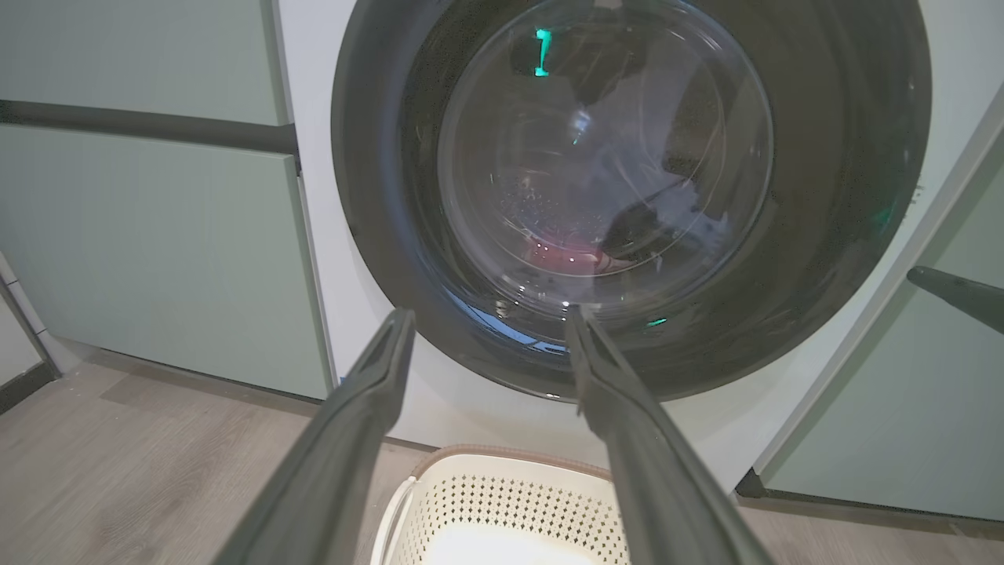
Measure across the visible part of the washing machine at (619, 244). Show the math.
Physical size: about 55.9 cm
Edges: (312, 244), (889, 244)
Size in pixels = 889 - 312 = 577 px
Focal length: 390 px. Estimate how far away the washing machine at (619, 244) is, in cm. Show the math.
Distance from the camera = focal length * physical size / size in pixels = 390 * 55.9 / 577 = 37.8 cm
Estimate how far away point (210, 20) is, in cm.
34.1
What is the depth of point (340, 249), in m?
0.45
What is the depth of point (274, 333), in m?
0.56
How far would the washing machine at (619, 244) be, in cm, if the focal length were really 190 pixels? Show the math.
Distance from the camera = focal length * physical size / size in pixels = 190 * 55.9 / 577 = 18.4 cm
